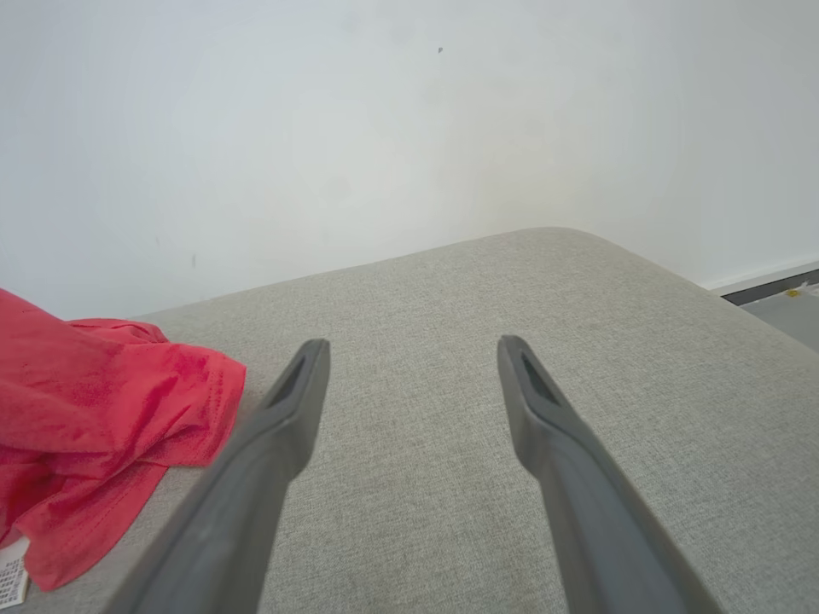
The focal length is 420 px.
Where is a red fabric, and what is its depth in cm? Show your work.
Position in the image: (50, 410)
Endpoints: (0, 546), (63, 321)
Span in the image = sqrt((63 - 0)^2 + (546 - 321)^2) = 234 px
Real span ≈ 11.4 cm
Distance from the camera = focal length * real span / span in the image = 420 * 11.4 / 234 = 20.5 cm
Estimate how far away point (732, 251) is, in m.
0.744
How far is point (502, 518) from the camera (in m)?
0.188
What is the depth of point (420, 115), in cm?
53.9
